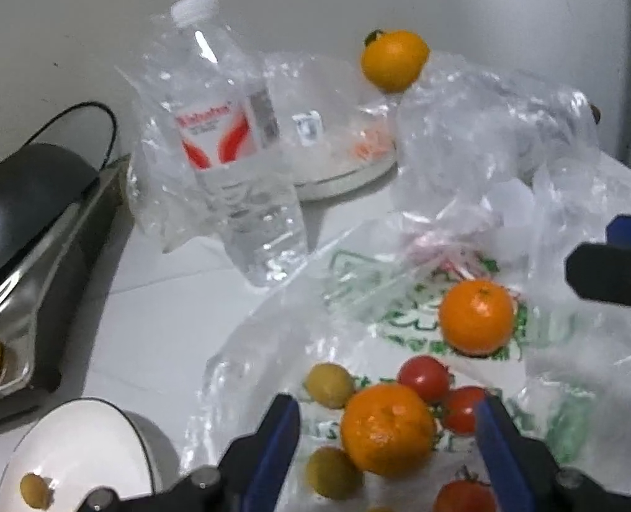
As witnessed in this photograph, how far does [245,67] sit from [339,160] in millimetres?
152

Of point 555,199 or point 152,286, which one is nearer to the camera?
point 555,199

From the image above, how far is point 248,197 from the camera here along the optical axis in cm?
26.3

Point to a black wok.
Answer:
(9, 219)

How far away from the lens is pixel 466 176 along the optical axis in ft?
0.746

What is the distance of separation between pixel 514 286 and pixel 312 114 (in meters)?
0.252

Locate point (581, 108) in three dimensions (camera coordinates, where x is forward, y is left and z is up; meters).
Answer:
(0.190, -0.165, 0.105)

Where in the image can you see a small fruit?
(35,490)

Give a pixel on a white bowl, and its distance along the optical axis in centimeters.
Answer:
[71,455], 20.7 centimeters

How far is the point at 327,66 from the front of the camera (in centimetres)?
34.2

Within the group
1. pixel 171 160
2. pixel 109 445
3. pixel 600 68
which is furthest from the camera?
pixel 600 68

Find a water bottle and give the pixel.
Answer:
(239, 144)

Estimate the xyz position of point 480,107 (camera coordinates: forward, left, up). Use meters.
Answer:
(0.218, -0.102, 0.100)

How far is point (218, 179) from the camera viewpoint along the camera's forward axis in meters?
0.252

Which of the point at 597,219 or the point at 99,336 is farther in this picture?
the point at 99,336

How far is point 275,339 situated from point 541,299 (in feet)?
0.559

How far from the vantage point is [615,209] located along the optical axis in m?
0.193

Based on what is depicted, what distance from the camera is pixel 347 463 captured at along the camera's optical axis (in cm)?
15.5

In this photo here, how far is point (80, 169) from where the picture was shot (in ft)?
1.420

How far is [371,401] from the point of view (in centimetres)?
15.8

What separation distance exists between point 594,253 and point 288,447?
108 millimetres
